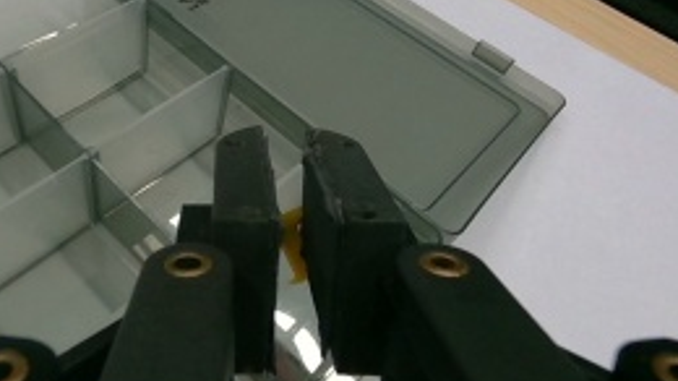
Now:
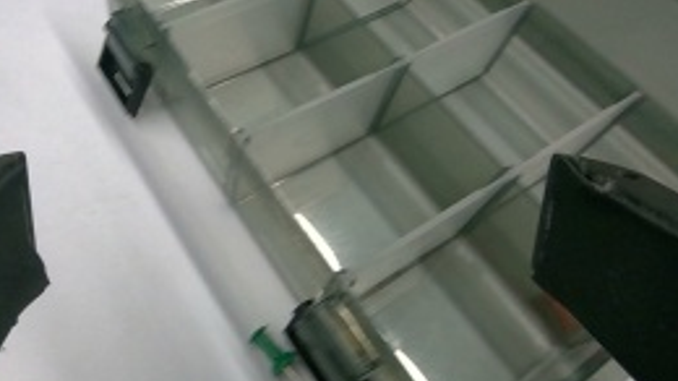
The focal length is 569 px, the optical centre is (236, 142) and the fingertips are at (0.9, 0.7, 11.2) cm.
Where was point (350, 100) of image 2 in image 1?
[47, 197]
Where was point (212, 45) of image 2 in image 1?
out of view
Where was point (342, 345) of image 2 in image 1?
out of view
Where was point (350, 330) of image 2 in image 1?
out of view
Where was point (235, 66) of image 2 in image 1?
out of view
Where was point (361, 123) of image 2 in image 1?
[80, 212]
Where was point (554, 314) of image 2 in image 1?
out of view
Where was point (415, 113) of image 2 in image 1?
[135, 193]
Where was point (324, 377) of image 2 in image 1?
out of view
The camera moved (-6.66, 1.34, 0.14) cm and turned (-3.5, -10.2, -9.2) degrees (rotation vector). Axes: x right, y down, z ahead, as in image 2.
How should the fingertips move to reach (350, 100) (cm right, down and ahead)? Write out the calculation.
Same point in image 1: (47, 197)
Lens distortion: small
With the camera's turn undone = (47, 197) rotated by (3.5, 10.2, 9.2) degrees = (151, 139)
Disparity in x = 151 − 350 = -199 px
Pixels from centre = 151 − 236 = -85 px
Depth = (focal length × move right − pixels from centre × move ahead) / disparity = (569 × (-6.66) − (-85) × 0.14) / (-199) = (-3789.54 − (-11.9)) / (-199) = -3777.64 / (-199) = 19.0 cm
Right of the camera = (x − centre x) × depth / focal length = (350 − 236) × 19.0 / 569 = 3.8 cm
Down from the camera = (y − centre y) × depth / focal length = (100 − 142) × 19.0 / 569 = -1.4 cm
From the fingertips = (right, down, depth) − fingertips = (3.8, -1.4, 19.0) − (0.9, 0.7, 11.2) = (2.9, -2.1, 7.8) cm
Would closing now pinch that exact spot? no
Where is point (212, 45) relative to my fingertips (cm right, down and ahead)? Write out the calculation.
Same point in image 1: out of view, so can't triangulate
Depth by eye ≈ 20.3 cm
Right of the camera = (x − centre x) × depth / focal length = (212 − 236) × 20.3 / 569 = -0.9 cm
Down from the camera = (y − centre y) × depth / focal length = (45 − 142) × 20.3 / 569 = -3.5 cm
From the fingertips = (right, down, depth) − fingertips = (-0.9, -3.5, 20.3) − (0.9, 0.7, 11.2) = (-1.8, -4.2, 9.1) cm
Would closing now pinch that exact spot? no
